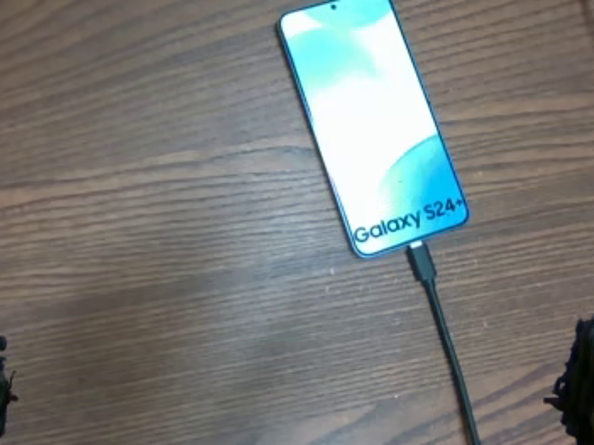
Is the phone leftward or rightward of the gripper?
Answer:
right
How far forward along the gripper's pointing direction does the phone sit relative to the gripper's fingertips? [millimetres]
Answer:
243 mm
